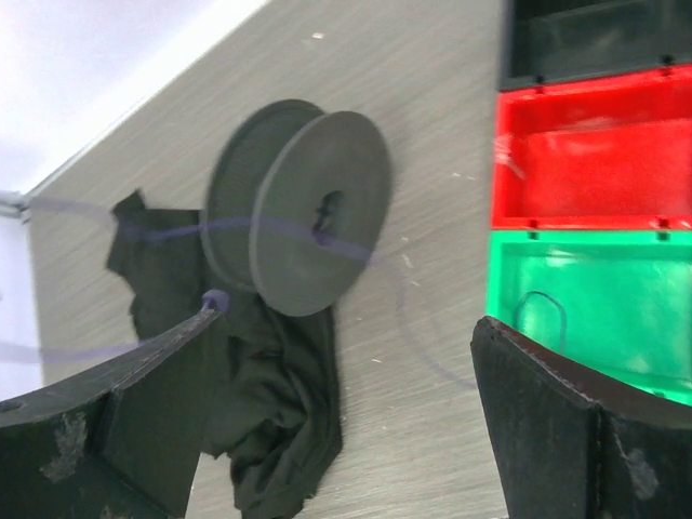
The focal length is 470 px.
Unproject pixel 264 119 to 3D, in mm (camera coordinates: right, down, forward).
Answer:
(-71, -122, 411)

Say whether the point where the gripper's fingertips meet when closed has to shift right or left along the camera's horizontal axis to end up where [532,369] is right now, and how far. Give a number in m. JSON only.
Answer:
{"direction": "right", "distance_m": 0.039}

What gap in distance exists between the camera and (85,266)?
818mm

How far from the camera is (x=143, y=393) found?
0.093 metres

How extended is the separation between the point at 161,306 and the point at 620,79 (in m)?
0.601

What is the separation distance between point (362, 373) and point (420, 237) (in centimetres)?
16.4

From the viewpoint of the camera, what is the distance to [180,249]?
2.221 feet

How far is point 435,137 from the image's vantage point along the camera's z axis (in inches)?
20.09

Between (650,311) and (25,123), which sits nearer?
(650,311)

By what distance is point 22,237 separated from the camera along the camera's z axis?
952 mm

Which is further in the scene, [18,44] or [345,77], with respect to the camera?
[18,44]

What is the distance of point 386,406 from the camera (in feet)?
1.650

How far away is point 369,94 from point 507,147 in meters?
0.226

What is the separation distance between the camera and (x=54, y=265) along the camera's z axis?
2.853 ft

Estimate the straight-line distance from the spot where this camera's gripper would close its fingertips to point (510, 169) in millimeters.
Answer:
304

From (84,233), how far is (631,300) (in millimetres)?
834

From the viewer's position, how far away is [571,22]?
446 mm

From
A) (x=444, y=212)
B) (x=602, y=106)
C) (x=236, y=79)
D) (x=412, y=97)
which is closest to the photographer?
(x=602, y=106)

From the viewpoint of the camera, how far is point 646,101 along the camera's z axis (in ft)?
1.201

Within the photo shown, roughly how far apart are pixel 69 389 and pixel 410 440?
44.9 cm

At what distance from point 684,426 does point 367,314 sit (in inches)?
18.77

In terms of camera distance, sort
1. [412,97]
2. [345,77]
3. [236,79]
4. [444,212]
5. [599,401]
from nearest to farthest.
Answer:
[599,401]
[444,212]
[412,97]
[345,77]
[236,79]

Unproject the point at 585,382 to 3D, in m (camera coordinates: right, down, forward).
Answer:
(0.045, 0.023, 0.087)

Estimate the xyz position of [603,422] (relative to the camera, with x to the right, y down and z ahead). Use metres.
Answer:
(0.040, 0.025, 0.070)

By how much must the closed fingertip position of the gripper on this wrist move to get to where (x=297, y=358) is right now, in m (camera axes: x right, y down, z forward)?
(-0.053, 0.091, 0.374)

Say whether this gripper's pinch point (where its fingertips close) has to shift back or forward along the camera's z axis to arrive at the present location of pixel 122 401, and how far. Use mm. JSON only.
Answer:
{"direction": "back", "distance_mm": 65}
